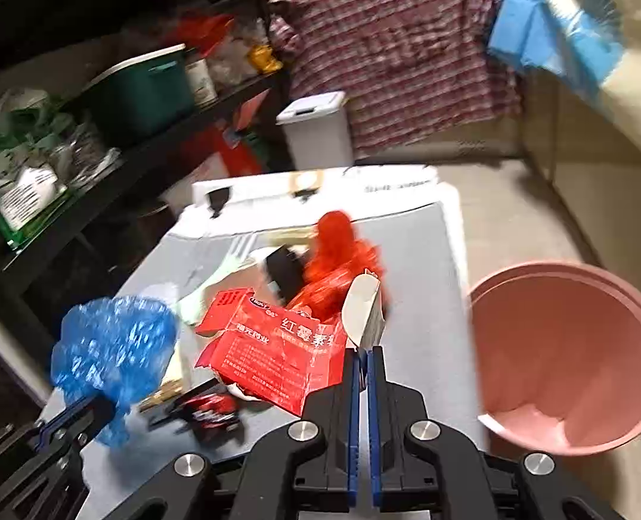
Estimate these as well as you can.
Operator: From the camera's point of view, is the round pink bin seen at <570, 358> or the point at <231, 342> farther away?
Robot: I think the round pink bin seen at <570, 358>.
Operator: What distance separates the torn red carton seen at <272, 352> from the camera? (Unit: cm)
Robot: Approximately 14.1 centimeters.
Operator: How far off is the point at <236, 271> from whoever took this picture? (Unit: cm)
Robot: Looks like 31.8 centimeters.
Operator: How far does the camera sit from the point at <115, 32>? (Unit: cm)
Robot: 81.7 centimeters, roughly.
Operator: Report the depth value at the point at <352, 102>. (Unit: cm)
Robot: I'd estimate 121.0 centimeters.
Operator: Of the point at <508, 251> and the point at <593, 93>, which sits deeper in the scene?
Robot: The point at <508, 251> is further away.
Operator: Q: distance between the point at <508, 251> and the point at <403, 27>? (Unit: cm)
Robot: Roughly 79.7 centimeters in a straight line.
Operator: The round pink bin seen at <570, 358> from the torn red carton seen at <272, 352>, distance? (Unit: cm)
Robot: Approximately 46.4 centimeters.
